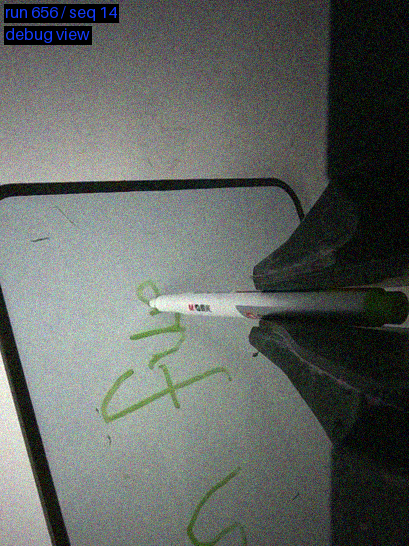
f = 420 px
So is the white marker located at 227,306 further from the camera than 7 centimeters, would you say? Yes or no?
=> yes
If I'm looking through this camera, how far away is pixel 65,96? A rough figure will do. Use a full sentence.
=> The distance between the camera and pixel 65,96 comes out to 43 centimeters.
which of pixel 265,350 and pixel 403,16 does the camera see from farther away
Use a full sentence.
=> Of pixel 265,350 and pixel 403,16, the more remote from the camera is pixel 265,350.
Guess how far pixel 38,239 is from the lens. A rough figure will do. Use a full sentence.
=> From the lens, pixel 38,239 is about 18 centimeters away.
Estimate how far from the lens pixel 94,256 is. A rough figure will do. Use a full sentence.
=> Pixel 94,256 lies at roughly 19 centimeters from the camera.
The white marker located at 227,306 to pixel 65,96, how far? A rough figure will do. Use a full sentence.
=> Measured in 3D, the distance from the white marker located at 227,306 to pixel 65,96 is 37 centimeters.
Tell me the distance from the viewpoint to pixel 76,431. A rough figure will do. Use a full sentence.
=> The photo places pixel 76,431 at a depth of 17 centimeters.
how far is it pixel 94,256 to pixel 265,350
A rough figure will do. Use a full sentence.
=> The direct distance between pixel 94,256 and pixel 265,350 works out to 10 centimeters.
